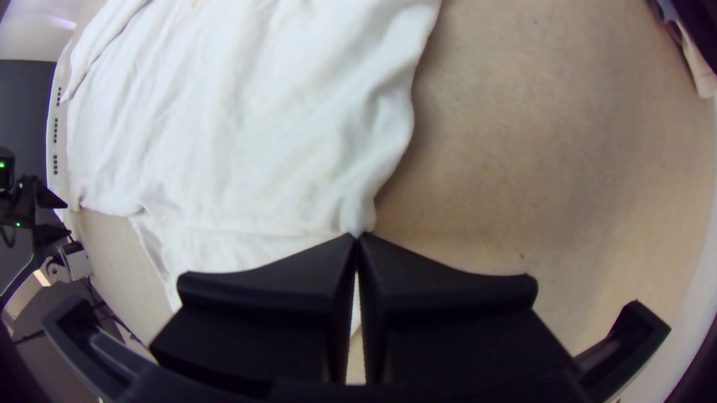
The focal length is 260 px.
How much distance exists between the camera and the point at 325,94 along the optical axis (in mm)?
114

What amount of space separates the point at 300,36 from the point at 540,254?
16.7cm

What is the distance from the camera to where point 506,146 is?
104 millimetres

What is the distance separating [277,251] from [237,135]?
6.6cm

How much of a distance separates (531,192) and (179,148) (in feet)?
0.681

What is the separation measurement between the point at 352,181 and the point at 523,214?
8.4cm

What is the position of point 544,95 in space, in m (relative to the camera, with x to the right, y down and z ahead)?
(0.089, -0.037, 0.096)

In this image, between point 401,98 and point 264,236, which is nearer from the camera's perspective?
point 401,98

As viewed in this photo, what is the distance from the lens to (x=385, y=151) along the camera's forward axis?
106 millimetres

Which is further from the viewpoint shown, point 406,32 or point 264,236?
point 264,236

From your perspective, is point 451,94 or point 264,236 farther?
point 264,236

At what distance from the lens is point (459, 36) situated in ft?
0.337

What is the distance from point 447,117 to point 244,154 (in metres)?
0.103

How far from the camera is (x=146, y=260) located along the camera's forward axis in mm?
172

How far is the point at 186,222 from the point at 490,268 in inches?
7.39

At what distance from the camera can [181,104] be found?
5.61 inches

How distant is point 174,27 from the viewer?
14.0 cm

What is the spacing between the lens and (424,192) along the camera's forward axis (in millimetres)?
114

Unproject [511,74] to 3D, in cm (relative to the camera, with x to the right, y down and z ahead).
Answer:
(7.2, -4.6, 9.9)

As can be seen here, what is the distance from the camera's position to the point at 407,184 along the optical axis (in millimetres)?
116

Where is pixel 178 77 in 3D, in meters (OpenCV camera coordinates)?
(-0.128, -0.066, 0.140)
